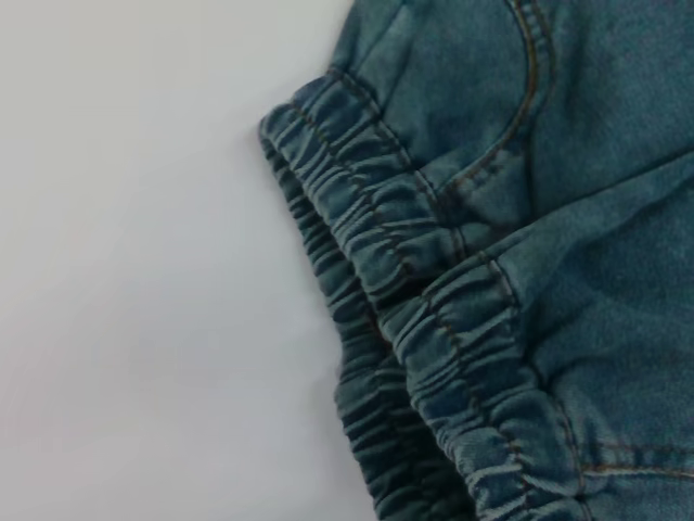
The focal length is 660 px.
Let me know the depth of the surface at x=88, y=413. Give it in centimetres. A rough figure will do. Depth: 28cm.
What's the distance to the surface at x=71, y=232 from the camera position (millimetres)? Estimated at 291mm.
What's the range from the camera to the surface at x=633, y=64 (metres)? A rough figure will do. The depth is 0.24m.
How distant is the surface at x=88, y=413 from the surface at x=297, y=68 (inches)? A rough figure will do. Just about 7in.
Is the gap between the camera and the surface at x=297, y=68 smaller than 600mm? Yep.
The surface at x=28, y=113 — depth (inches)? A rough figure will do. 12in, roughly.
